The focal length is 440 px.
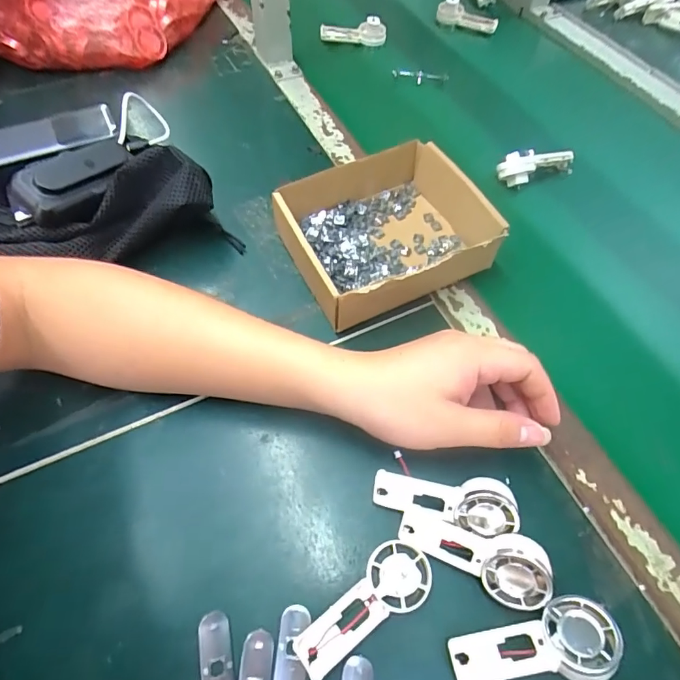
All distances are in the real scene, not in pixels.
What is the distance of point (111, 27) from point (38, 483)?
51.8cm

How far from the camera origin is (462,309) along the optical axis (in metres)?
0.41

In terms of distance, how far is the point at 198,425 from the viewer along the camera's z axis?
1.130 ft

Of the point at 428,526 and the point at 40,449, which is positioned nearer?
the point at 428,526

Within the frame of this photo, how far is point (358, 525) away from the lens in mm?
308

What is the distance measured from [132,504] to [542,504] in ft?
0.95

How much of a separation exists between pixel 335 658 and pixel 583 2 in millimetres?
972

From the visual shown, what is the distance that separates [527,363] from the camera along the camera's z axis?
0.980ft

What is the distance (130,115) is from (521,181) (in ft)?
1.41

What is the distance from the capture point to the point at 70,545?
0.977 feet

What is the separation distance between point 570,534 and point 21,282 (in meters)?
0.41

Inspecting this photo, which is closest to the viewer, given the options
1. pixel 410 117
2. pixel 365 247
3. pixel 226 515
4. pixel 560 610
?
pixel 560 610

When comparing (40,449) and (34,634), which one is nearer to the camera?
(34,634)

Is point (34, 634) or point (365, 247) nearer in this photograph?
point (34, 634)

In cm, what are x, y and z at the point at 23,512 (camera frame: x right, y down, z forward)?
(-21.8, 11.9, 30.6)

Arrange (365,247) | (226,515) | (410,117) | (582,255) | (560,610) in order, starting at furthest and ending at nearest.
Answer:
(410,117) → (582,255) → (365,247) → (226,515) → (560,610)

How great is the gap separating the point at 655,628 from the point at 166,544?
0.32 metres

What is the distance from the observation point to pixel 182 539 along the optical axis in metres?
0.30

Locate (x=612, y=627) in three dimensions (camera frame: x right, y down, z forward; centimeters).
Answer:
(15.5, 16.4, 25.4)

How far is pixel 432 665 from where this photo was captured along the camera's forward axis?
10.54 inches

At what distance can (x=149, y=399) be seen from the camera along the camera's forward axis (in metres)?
0.35

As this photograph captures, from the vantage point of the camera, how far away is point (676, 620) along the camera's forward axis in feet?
0.93

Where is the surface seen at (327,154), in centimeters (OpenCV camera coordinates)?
(-1.4, -21.0, 50.4)
